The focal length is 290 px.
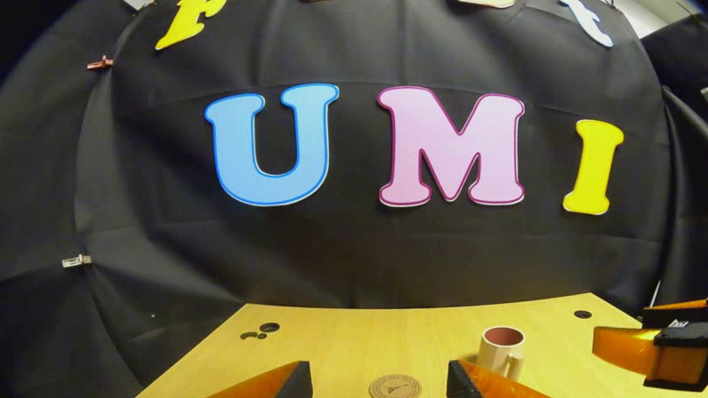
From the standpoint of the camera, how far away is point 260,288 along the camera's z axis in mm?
708

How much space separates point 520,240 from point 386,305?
0.41 metres

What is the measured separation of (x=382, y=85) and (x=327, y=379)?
703 millimetres

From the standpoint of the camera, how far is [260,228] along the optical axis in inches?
26.63

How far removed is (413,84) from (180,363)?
86.2 centimetres

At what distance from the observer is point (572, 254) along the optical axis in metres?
0.60

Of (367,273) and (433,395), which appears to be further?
(367,273)

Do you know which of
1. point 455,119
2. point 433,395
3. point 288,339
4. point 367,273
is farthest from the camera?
point 367,273

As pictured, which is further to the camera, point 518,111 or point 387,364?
point 518,111

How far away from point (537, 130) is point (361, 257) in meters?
0.58

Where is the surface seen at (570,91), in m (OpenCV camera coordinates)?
(0.562, -0.363, 0.556)

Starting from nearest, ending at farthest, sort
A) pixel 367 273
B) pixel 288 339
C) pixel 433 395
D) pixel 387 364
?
pixel 433 395 → pixel 387 364 → pixel 288 339 → pixel 367 273

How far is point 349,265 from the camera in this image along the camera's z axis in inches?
26.95

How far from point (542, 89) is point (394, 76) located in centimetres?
38.3

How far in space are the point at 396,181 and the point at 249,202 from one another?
0.35 m

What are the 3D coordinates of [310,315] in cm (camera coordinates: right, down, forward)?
(-11.8, 33.8, 67.4)

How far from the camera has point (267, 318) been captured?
0.65 metres

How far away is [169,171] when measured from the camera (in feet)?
2.13

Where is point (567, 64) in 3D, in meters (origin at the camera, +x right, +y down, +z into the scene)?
(0.565, -0.464, 0.542)

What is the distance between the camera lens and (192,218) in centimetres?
65.9

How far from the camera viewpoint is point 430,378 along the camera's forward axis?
387 millimetres

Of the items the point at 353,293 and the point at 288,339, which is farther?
the point at 353,293

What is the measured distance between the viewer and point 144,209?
2.068ft
